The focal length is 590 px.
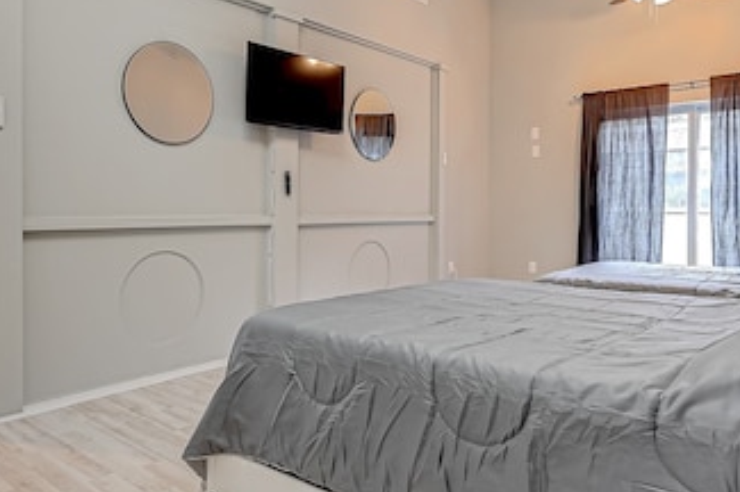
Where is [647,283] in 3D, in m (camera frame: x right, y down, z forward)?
(1.64, 0.19, 3.61)

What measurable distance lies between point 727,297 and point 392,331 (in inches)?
92.7

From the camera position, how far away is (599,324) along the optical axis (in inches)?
79.4

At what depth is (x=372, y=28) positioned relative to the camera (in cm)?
466

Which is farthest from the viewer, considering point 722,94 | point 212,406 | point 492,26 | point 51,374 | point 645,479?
point 492,26

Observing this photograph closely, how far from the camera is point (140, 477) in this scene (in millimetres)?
2327

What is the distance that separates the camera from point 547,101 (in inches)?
228

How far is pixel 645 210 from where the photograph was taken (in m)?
5.21

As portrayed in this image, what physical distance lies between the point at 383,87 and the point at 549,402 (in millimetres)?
3979

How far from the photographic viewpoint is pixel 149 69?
3233mm

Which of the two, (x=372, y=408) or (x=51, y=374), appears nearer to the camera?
(x=372, y=408)

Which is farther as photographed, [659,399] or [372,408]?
[372,408]

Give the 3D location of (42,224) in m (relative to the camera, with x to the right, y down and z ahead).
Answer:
(-1.62, -0.12, 2.85)

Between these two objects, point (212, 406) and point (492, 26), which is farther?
point (492, 26)

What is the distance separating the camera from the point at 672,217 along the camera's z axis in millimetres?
5183

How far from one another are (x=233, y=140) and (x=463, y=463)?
9.23 feet

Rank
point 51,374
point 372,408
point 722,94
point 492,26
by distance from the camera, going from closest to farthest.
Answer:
point 372,408
point 51,374
point 722,94
point 492,26

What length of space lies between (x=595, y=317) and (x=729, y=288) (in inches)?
68.4

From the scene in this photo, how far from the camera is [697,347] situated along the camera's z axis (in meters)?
1.65

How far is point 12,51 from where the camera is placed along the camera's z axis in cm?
263

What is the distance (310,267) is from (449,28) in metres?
2.82

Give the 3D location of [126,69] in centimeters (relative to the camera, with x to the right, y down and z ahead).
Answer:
(-136, -99, 313)

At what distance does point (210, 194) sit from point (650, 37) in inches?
161
